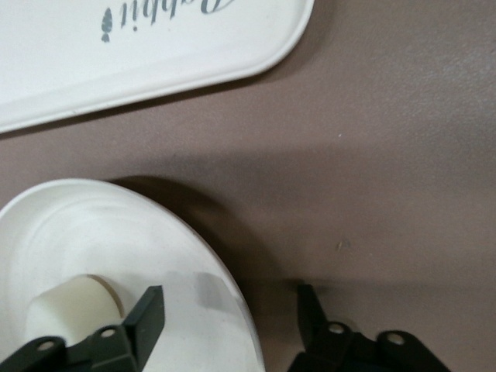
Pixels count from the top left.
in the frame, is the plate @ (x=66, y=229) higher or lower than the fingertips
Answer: higher
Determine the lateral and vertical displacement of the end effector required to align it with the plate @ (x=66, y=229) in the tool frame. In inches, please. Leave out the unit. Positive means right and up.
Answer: (-4.3, 1.1)
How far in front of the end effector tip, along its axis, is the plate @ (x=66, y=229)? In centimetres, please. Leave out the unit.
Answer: 3.4
